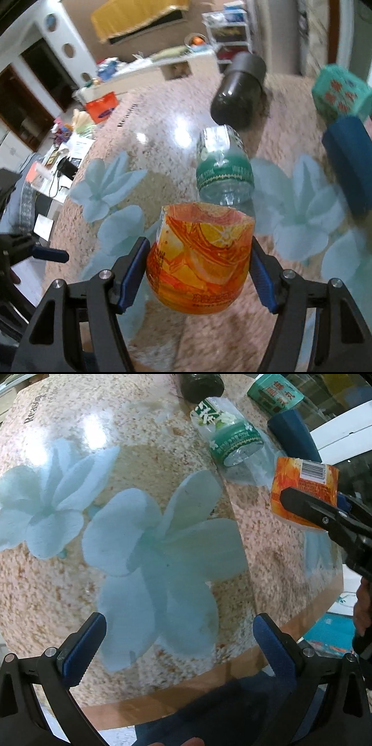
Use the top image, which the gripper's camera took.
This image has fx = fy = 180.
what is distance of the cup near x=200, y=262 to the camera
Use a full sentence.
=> The z-distance from the camera to the cup near x=200, y=262 is 74 millimetres.
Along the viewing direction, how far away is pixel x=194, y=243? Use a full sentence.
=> The image puts pixel x=194, y=243 at a depth of 76 millimetres.
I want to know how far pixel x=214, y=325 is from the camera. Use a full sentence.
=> The camera sees pixel x=214, y=325 at a depth of 148 millimetres.
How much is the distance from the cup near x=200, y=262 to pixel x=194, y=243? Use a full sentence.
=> The real-world distance between the cup near x=200, y=262 and pixel x=194, y=243 is approximately 9 millimetres.
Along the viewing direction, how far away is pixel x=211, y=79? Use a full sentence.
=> The depth of pixel x=211, y=79 is 377 millimetres.
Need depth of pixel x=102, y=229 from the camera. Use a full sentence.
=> In camera coordinates, pixel x=102, y=229 has a depth of 258 millimetres.
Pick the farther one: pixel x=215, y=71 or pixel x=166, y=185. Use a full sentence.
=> Comparing pixel x=166, y=185 and pixel x=215, y=71, the more distant object is pixel x=215, y=71.
